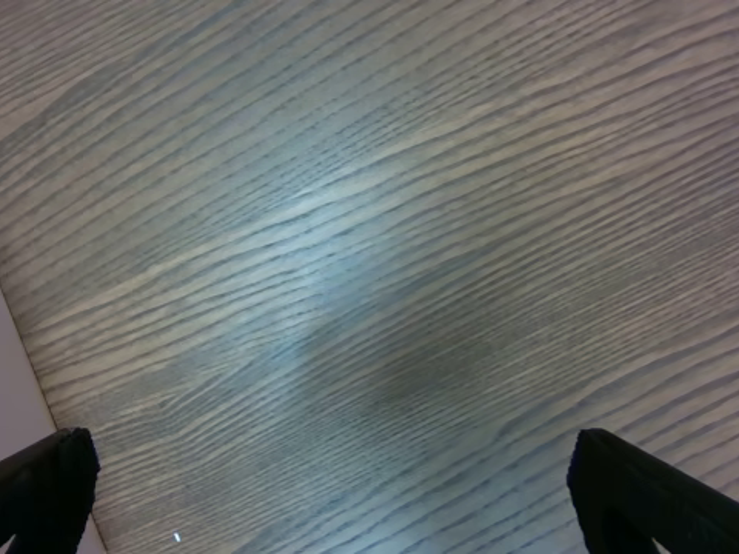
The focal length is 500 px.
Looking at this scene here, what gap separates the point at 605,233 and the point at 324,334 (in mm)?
166

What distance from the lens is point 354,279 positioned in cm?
28.3

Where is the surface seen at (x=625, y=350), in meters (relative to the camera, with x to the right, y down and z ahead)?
(0.140, 0.040, 0.288)

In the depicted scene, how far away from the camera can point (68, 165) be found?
0.916 ft

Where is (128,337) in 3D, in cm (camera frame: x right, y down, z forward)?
(-14.1, 3.6, 28.0)

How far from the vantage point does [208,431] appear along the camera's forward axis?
0.923 ft

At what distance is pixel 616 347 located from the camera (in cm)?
28.8

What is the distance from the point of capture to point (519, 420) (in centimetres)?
28.7

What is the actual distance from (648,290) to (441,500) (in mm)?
164

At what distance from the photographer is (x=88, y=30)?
0.279m

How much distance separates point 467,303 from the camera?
0.285 meters

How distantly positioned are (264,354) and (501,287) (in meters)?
0.139

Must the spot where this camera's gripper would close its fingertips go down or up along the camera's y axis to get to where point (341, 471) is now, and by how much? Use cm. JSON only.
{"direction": "down", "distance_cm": 7.6}

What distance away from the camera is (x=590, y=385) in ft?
0.944

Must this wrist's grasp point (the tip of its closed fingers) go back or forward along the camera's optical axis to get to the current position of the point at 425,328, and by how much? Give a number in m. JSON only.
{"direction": "forward", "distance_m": 0.190}

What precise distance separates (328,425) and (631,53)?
26.7cm

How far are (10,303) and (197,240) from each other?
0.121m

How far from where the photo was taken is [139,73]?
0.919 feet

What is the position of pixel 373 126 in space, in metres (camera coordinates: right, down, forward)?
(0.002, -0.085, 0.283)

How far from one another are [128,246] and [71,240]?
0.035m

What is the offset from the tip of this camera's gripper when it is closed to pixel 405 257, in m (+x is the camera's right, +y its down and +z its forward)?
(0.028, -0.045, 0.189)

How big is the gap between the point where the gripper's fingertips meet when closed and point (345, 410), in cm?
19.3
